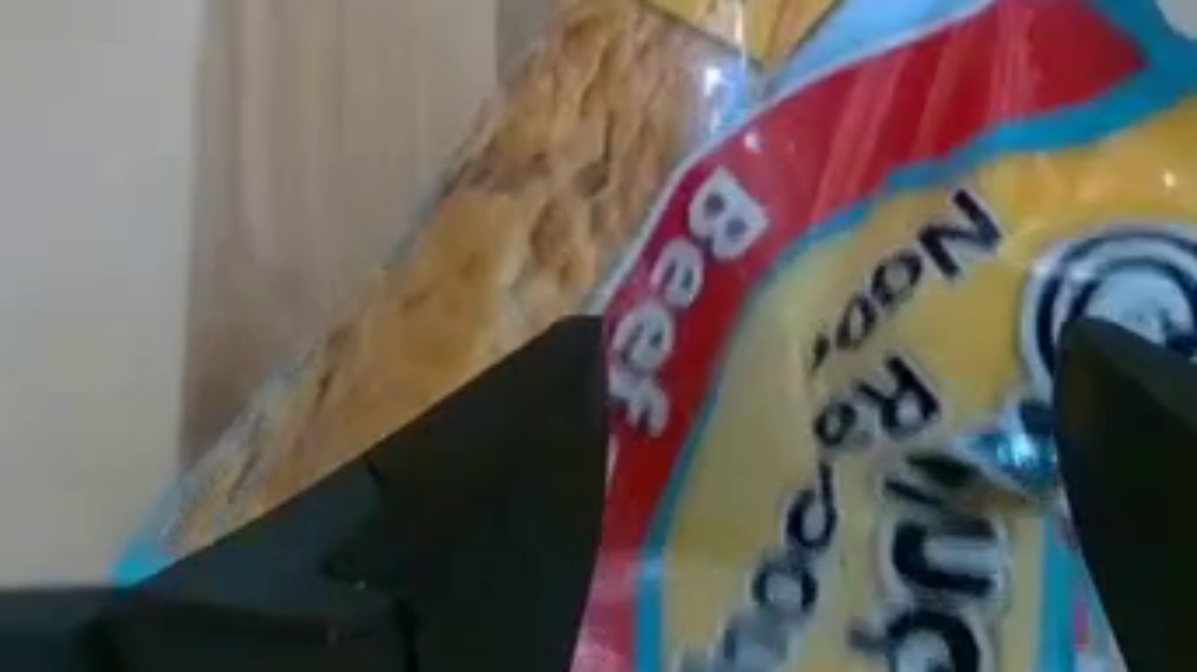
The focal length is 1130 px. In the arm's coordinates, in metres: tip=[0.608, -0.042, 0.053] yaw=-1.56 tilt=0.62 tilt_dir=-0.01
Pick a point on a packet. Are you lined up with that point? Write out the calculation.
Packet: at (862, 148)
Where the gripper would land, going straight down: (844, 368)
Offset right in the image ≈ 0.001 m
Offset up in the image ≈ 0.022 m
Image right, in the arm's axes = (cos(yaw), sin(yaw)) = (cos(-1.56), sin(-1.56)) = (0.011, -1.000)
Image up, in the arm's axes = (-sin(yaw), cos(yaw)) = (1.000, 0.011)
Move = offset right * image right + offset up * image up = 0.001 * (0.011, -1.000) + 0.022 * (1.000, 0.011) = (0.022, -0.001) m
Target = tip + move = (0.608, -0.042) + (0.022, -0.001) = (0.630, -0.043) m
Distance to move = sqrt(0.022^2 + (-0.001)^2) = 0.022 m
Lined up (within 0.02 m)? 0.022 >= 0.02, so no
